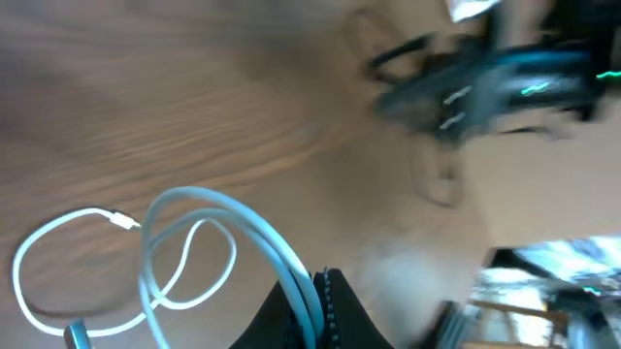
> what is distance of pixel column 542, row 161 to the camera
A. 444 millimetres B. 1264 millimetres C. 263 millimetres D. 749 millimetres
D
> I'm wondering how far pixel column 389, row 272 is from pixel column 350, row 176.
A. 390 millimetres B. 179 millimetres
B
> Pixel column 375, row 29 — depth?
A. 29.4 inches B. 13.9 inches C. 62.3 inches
A
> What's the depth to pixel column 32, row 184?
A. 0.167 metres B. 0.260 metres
B
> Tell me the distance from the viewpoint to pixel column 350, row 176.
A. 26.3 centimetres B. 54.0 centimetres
B
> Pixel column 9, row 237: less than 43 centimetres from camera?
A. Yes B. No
A
